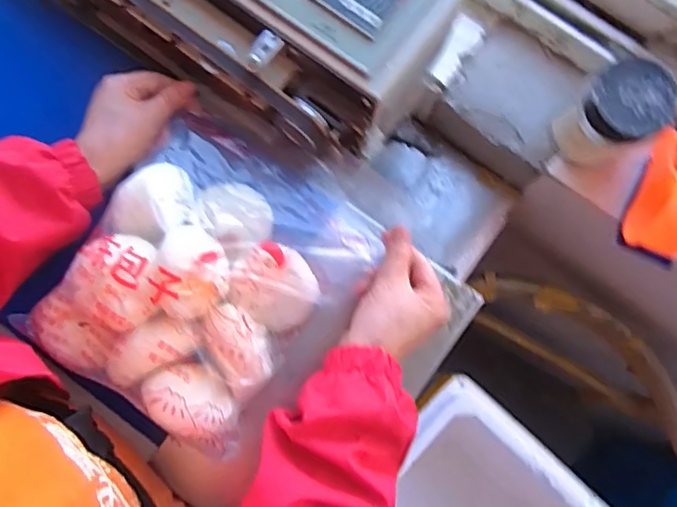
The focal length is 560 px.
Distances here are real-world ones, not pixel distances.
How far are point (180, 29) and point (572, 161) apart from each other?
44.9 centimetres

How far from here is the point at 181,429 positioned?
0.42 metres

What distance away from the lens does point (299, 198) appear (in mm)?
498

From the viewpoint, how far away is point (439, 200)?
2.307 ft

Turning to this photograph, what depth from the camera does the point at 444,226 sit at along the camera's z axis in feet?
2.31

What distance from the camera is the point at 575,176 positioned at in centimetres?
66.4

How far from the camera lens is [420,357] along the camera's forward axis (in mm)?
529

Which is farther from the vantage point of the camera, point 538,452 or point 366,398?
point 538,452

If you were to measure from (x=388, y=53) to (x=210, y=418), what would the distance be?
1.042 feet

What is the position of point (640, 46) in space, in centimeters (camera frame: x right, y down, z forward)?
(33.0, -22.7, 64.4)

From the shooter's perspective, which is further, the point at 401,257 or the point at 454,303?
the point at 454,303

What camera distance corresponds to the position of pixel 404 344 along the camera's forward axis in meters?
0.46

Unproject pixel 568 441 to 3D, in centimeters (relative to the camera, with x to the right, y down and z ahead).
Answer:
(46.8, 38.5, 118.6)

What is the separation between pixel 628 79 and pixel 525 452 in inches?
17.46

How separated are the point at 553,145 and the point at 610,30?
0.472 ft

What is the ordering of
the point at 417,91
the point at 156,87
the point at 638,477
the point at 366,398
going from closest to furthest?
the point at 366,398 → the point at 156,87 → the point at 417,91 → the point at 638,477

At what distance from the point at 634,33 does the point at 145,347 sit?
2.035 feet

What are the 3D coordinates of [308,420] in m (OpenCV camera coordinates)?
(-0.021, 0.114, 0.385)

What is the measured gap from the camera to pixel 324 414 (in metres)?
0.39

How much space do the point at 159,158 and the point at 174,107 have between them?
0.06 metres

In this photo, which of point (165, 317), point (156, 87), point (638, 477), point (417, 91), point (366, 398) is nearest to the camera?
point (366, 398)

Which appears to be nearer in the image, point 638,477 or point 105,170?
point 105,170

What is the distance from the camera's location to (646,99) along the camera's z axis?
56.2cm
